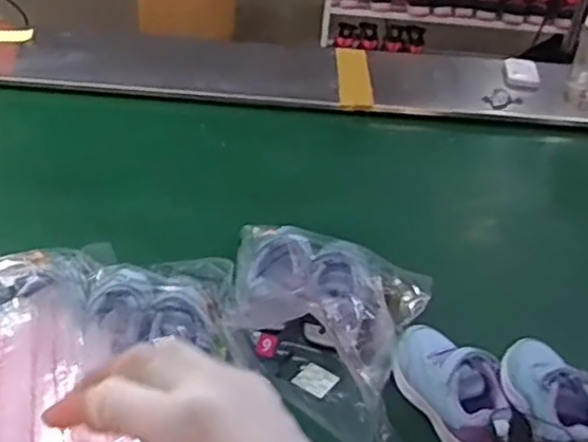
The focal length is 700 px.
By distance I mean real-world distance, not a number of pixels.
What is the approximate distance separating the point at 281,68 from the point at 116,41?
1.083 ft

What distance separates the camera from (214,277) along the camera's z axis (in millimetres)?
796

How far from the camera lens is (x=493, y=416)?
0.666 meters

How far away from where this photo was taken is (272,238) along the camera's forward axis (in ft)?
2.731

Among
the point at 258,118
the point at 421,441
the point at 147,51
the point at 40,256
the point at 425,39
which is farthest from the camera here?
the point at 425,39

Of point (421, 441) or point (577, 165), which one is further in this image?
point (577, 165)

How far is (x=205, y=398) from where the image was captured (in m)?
0.313

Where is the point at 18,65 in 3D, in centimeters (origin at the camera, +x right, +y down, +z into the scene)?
(-51.8, -29.2, 126.9)

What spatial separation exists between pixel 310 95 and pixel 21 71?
0.542m

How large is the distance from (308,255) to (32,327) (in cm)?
36.4

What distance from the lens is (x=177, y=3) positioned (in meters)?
2.663

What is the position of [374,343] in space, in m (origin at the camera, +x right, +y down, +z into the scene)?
(0.080, 0.122, 0.732)

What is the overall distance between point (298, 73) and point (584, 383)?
2.549 feet

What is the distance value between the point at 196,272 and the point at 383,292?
0.209 meters

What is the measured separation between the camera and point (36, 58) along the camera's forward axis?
4.218 feet

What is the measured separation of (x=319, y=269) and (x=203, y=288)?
131mm

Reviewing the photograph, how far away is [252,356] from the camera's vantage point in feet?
2.393

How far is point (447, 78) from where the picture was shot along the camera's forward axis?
1.297 metres

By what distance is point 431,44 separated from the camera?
2.584 meters

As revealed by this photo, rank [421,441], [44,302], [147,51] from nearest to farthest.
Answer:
1. [44,302]
2. [421,441]
3. [147,51]

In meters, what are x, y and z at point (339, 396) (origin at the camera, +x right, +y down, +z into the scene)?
(0.043, 0.173, 0.723)

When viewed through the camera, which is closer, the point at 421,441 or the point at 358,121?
the point at 421,441

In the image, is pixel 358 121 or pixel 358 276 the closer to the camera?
pixel 358 276
